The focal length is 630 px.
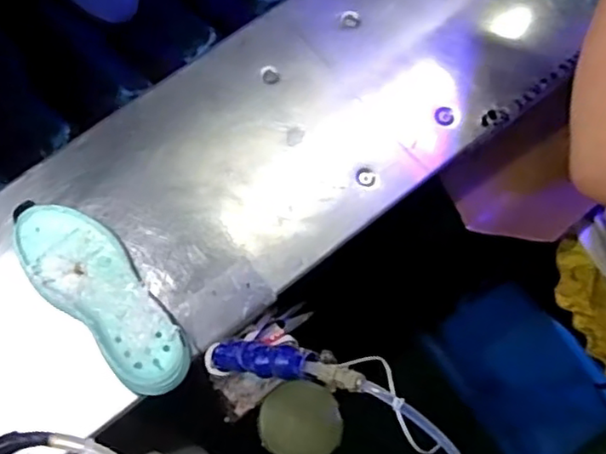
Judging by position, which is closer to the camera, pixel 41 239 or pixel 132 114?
pixel 41 239

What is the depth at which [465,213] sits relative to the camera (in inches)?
30.52

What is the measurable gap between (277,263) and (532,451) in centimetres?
73.2

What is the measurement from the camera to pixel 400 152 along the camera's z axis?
0.637m

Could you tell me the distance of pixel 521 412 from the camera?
1101 mm

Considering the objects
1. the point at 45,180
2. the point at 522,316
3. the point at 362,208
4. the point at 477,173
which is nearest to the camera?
the point at 45,180

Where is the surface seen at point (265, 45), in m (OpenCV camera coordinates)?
(-0.043, -0.182, 0.654)

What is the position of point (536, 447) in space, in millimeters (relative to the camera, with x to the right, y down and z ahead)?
(367, 362, 1109)

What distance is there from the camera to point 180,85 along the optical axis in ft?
2.033

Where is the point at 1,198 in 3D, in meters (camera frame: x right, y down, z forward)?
(-0.274, -0.027, 0.539)

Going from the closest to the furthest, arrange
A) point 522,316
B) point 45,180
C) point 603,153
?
point 603,153
point 45,180
point 522,316

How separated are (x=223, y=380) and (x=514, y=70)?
42.6 centimetres

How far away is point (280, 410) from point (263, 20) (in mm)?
389

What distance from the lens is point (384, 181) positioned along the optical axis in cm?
63.0

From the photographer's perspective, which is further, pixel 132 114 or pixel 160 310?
pixel 132 114

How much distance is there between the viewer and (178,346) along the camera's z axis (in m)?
0.513

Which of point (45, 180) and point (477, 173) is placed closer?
point (45, 180)

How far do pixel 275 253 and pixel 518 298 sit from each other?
0.627 m

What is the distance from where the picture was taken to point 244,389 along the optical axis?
59.2 centimetres

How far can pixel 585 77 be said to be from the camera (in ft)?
1.709

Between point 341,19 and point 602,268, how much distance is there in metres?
0.369

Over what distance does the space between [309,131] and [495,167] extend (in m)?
0.251

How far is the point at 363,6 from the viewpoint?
67.7 centimetres
